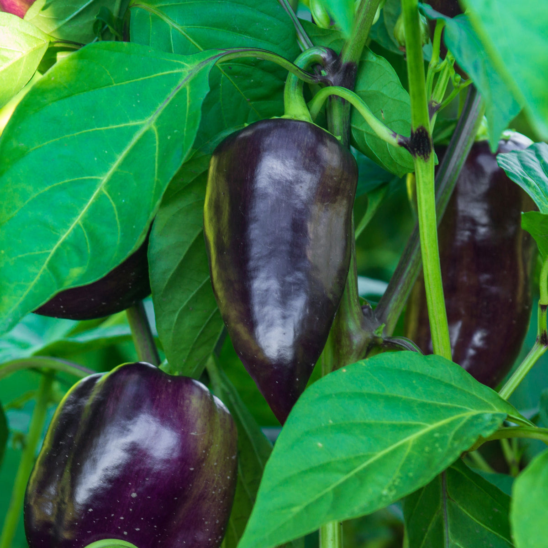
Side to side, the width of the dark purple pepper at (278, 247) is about 5cm.
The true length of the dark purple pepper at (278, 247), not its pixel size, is 10cm.
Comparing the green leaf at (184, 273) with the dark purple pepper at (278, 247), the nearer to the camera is the dark purple pepper.
